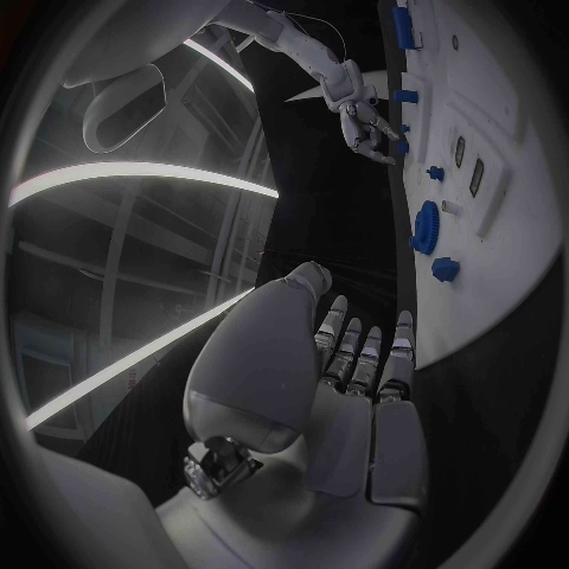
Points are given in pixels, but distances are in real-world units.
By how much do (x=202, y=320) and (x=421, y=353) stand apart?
67.28 inches

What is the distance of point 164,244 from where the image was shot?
5.784 feet

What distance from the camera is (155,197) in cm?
155.4

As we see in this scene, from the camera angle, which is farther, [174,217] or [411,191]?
[174,217]

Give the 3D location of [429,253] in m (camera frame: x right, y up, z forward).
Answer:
(0.192, 0.035, 0.163)

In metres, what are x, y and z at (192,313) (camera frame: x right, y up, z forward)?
(-1.454, -0.344, 2.200)

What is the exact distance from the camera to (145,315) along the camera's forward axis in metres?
1.653

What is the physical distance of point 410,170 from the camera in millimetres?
247

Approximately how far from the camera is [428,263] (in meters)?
0.174

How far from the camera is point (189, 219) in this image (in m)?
1.993

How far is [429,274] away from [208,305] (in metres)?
2.522

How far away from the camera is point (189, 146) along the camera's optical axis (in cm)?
163.8

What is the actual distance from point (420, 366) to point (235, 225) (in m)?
2.528

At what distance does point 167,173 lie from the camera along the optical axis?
107.8cm

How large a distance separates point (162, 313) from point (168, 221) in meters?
1.033

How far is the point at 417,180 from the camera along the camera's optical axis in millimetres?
209

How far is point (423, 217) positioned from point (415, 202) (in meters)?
0.103

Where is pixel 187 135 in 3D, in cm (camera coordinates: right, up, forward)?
(-135.0, 163.2, 156.6)

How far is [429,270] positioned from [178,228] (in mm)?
2516
